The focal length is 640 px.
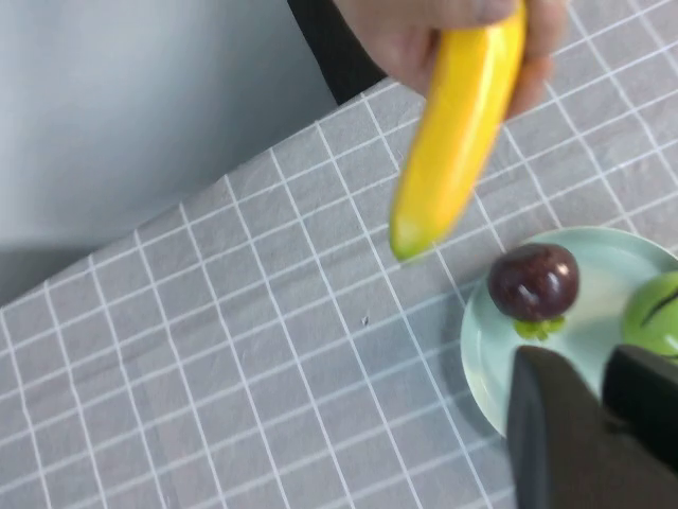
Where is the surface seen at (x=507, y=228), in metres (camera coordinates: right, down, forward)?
(0.145, -0.034, 0.542)

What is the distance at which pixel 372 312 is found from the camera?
0.55m

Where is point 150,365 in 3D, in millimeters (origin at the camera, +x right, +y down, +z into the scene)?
(-163, 85, 571)

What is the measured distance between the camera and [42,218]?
819 mm

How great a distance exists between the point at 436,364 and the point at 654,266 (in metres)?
0.18

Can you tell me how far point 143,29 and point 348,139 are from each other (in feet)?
0.88

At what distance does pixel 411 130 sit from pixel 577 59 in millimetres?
156

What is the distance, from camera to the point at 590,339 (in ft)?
1.65

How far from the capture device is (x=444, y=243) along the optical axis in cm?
55.0

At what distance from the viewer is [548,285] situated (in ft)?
1.52

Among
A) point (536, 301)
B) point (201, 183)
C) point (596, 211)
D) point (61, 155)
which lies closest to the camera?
point (536, 301)

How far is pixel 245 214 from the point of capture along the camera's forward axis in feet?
1.95

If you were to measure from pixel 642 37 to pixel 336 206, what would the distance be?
303mm

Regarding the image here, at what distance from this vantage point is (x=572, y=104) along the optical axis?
560mm

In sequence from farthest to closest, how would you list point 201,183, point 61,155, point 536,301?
point 201,183, point 61,155, point 536,301

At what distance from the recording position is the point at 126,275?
60.2cm

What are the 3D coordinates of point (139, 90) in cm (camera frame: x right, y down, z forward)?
(-22.6, -20.6, 74.8)

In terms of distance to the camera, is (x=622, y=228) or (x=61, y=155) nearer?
(x=622, y=228)

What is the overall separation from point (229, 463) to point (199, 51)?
1.551ft

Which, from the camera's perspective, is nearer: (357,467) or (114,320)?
(357,467)

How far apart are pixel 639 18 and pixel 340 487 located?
476 mm

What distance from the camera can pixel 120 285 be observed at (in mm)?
600

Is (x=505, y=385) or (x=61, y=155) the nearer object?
(x=505, y=385)
